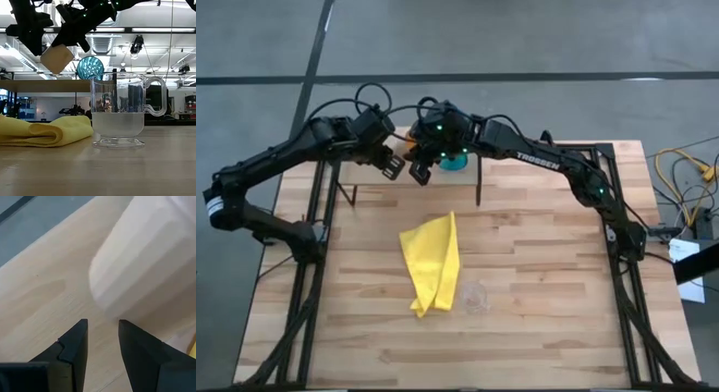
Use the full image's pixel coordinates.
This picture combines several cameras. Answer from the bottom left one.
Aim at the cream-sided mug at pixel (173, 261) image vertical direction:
up
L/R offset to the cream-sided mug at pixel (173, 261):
27mm right
